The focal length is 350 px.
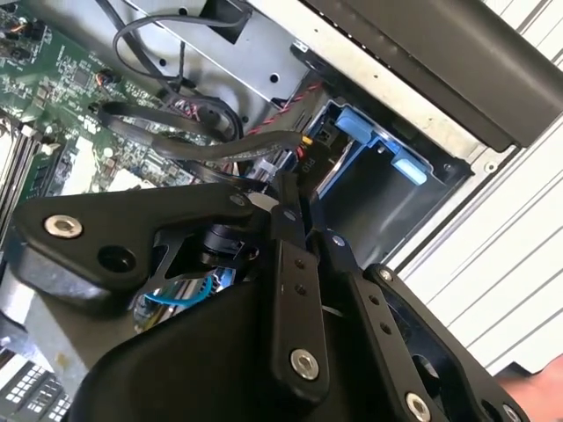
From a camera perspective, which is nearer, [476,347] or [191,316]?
[191,316]

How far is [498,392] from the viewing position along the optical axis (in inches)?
3.36

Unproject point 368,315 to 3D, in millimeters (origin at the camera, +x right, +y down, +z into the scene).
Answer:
(22, 26, 86)

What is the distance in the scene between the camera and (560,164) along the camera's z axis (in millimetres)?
296

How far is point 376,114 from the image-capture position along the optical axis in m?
0.150

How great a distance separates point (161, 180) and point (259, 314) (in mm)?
262

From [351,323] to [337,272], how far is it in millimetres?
21

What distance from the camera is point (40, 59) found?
0.286 meters

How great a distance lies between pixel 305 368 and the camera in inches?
2.57

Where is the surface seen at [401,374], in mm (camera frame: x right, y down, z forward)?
(25, 34, 72)

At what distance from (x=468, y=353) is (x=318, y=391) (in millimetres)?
56

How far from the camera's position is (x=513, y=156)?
139 millimetres

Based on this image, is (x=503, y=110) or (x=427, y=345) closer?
(x=427, y=345)

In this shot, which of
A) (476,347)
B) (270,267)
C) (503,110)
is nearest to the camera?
(270,267)

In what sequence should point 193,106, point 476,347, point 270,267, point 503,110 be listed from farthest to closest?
1. point 476,347
2. point 193,106
3. point 503,110
4. point 270,267

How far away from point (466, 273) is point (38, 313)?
1.205 feet

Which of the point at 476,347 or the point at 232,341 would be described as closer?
the point at 232,341

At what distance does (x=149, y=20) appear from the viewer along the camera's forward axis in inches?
7.57

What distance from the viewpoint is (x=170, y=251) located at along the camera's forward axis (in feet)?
0.311

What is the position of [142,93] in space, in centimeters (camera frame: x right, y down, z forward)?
(-11.5, -9.7, 29.0)

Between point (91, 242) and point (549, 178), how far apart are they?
1.182ft

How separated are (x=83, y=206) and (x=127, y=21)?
0.258 meters

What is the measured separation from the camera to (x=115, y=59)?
290 mm
